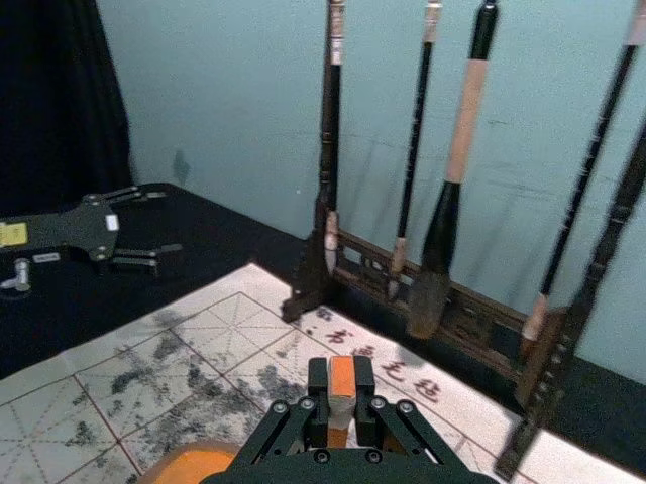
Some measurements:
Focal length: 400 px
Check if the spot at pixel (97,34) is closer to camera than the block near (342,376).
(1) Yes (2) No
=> 2
